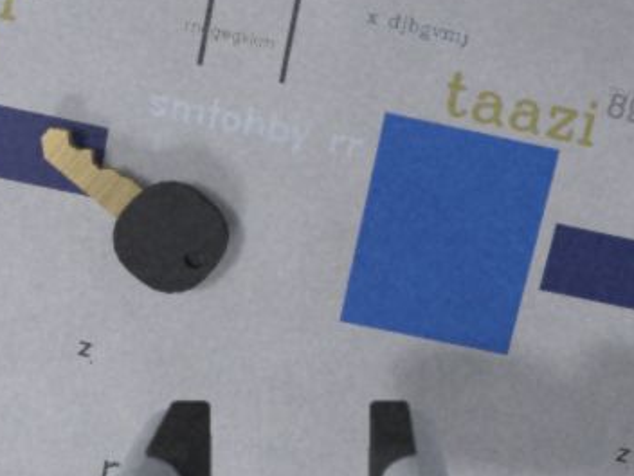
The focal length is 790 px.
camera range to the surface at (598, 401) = 0.171 m
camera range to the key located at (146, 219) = 0.164 m
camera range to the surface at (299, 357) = 0.173 m
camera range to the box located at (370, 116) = 0.160 m
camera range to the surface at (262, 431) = 0.177 m
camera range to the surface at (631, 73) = 0.154 m
